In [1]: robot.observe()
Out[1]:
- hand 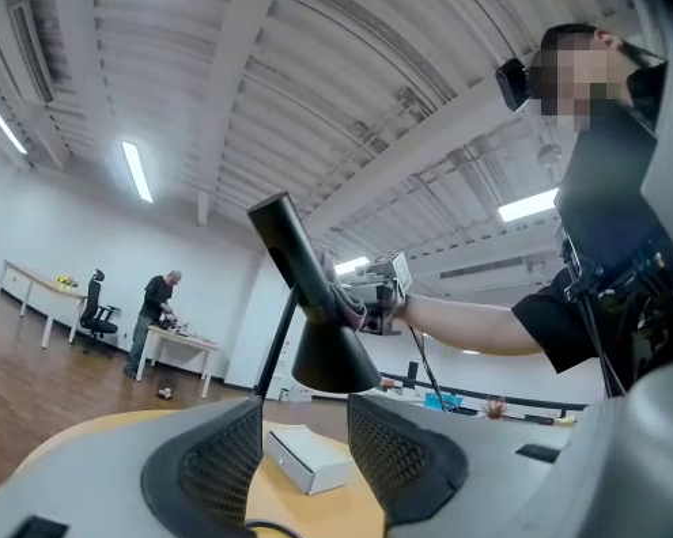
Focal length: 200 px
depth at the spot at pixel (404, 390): 2.32 m
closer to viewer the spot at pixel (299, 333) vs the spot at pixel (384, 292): the spot at pixel (384, 292)
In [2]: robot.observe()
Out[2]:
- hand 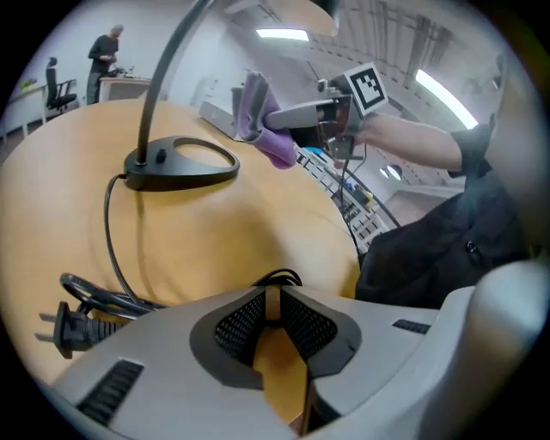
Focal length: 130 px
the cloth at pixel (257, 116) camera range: 0.15 m
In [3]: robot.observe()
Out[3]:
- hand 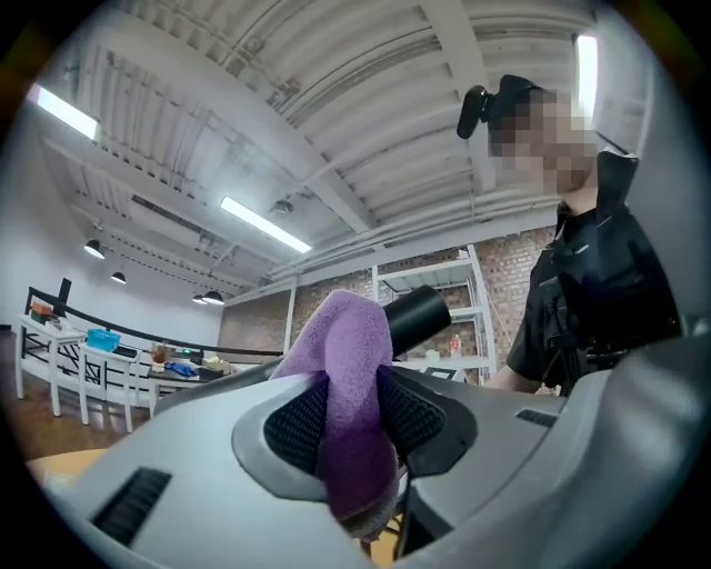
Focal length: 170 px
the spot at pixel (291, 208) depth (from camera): 1.53 m
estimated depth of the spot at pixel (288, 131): 1.10 m
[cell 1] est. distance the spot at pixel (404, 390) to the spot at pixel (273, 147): 3.23 m
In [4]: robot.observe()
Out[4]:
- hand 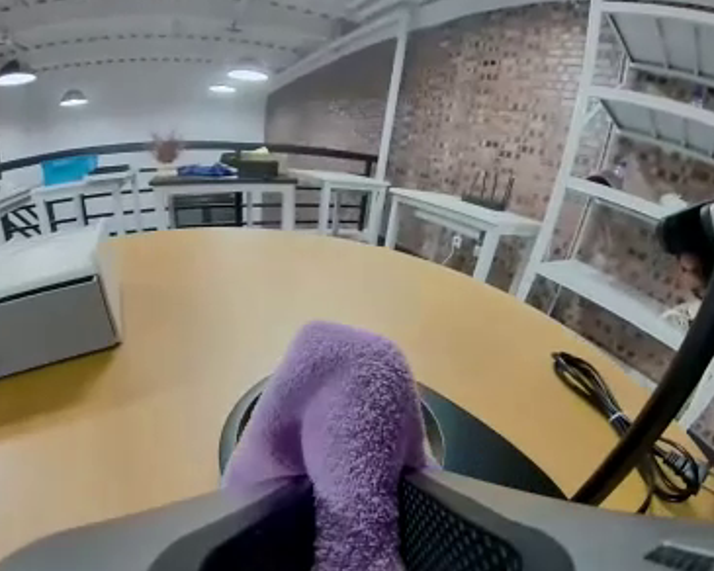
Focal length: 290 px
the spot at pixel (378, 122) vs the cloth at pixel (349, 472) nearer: the cloth at pixel (349, 472)
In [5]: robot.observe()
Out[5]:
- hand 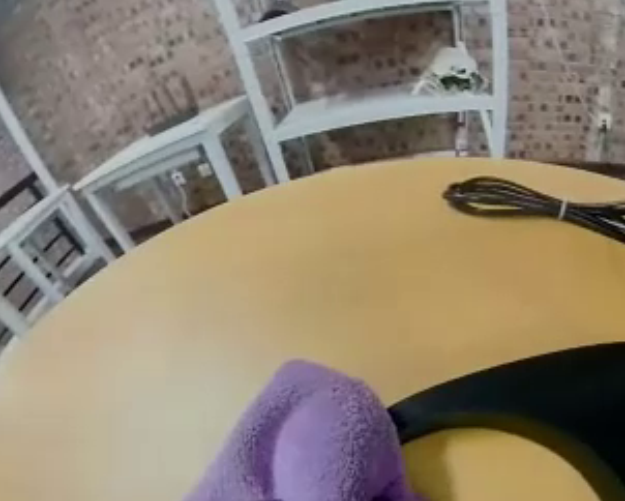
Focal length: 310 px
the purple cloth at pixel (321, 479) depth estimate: 0.08 m
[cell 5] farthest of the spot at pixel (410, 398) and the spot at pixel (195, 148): the spot at pixel (195, 148)
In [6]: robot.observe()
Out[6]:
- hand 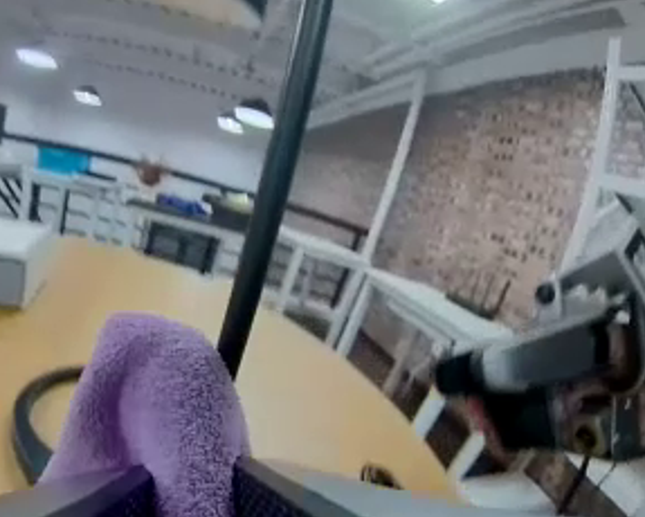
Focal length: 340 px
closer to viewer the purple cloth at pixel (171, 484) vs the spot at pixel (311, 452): the purple cloth at pixel (171, 484)
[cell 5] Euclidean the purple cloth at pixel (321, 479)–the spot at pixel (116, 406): 0.17 m
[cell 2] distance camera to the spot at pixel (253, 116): 0.15 m
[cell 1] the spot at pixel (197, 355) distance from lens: 2.66 m
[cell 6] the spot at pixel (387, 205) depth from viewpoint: 3.27 m
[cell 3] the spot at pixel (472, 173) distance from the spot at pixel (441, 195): 0.47 m
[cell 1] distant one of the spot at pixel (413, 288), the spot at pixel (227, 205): the spot at pixel (413, 288)
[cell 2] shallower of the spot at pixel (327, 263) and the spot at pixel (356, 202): the spot at pixel (327, 263)
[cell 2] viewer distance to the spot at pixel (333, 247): 0.24 m
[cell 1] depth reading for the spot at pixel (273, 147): 1.97 m
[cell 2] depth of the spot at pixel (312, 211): 0.29 m
